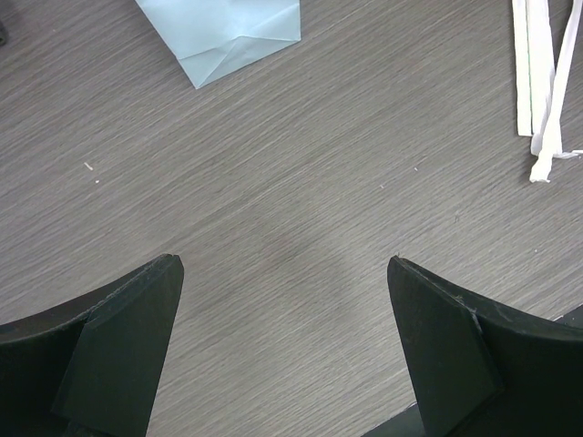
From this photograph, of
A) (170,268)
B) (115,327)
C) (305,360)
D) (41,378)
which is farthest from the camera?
(305,360)

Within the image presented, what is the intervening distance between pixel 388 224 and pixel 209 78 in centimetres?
21.1

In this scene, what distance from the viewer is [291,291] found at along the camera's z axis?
1.034 ft

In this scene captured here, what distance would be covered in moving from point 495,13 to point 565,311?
27.7 cm

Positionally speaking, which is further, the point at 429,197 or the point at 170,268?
the point at 429,197

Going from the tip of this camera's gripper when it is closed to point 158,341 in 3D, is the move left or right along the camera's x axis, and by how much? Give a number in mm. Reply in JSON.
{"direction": "left", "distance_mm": 43}

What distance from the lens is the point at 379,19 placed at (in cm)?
33.6

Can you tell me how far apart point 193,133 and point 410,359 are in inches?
11.08

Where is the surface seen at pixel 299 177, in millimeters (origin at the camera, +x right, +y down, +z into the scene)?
(6, -39, 325)

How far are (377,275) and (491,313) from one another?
0.230 metres

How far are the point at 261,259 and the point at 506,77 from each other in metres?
0.278

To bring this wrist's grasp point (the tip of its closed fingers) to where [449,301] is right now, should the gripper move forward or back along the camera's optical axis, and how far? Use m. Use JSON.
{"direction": "back", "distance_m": 0.055}

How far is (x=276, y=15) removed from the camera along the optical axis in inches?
11.35

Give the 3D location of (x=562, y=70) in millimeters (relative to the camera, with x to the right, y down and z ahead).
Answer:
(239, -133, 313)

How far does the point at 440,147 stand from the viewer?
1.052 ft

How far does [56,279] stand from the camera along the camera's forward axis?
1.075 ft

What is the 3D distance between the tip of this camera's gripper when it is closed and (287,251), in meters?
0.170

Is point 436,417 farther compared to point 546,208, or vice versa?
point 546,208

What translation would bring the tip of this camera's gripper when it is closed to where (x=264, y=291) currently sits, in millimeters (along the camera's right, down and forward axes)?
(-21, 45, 167)

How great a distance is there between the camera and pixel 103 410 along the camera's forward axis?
0.284 ft

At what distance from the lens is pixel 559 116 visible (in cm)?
31.0

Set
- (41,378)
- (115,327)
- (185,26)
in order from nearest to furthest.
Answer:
(41,378) < (115,327) < (185,26)

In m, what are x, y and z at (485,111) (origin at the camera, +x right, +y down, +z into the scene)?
(0.176, -0.099, 0.322)

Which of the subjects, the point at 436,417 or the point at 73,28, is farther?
the point at 73,28

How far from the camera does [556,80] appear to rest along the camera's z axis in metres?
0.313

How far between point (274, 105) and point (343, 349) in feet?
0.749

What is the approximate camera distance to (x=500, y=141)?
318mm
